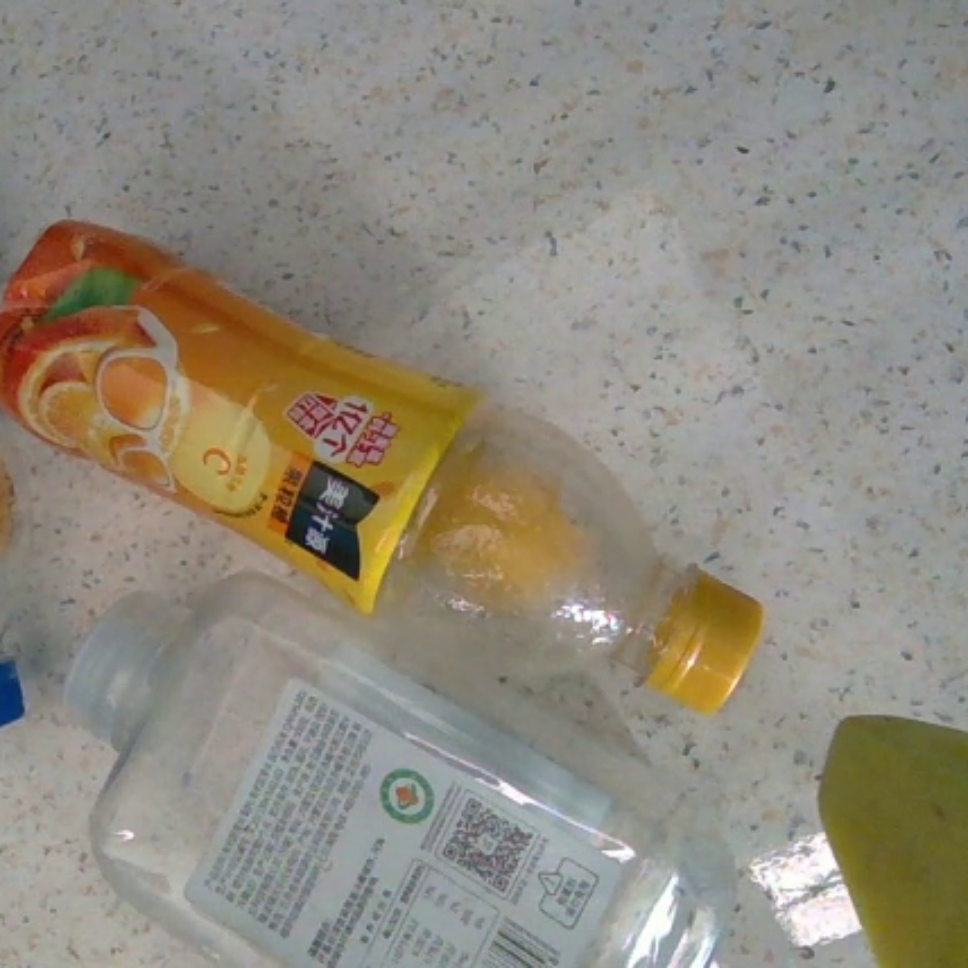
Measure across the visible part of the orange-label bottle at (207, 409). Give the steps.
Physical size ≈ 5.2 cm
Endpoints: (165, 494), (259, 308)
Size in pixels = √((259 - 165)² + (494 - 308)²) = 208 px
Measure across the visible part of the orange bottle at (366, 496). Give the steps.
Physical size ≈ 5.5 cm
Endpoints: (326, 585), (422, 375)
Size in pixels = √((422 - 326)² + (585 - 375)²) = 231 px
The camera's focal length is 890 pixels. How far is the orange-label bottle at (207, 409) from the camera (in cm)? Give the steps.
Distance from the camera = focal length × physical size / size in pixels = 890 × 5.2 / 208 = 22.2 cm
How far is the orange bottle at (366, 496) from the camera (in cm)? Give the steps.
Distance from the camera = focal length × physical size / size in pixels = 890 × 5.5 / 231 = 21.2 cm
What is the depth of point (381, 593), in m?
0.203
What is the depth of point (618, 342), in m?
0.250
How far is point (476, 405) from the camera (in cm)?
21.2
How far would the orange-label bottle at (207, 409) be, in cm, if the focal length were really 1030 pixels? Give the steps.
Distance from the camera = focal length × physical size / size in pixels = 1030 × 5.2 / 208 = 25.8 cm
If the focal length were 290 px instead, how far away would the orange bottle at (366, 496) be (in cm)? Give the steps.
Distance from the camera = focal length × physical size / size in pixels = 290 × 5.5 / 231 = 6.9 cm
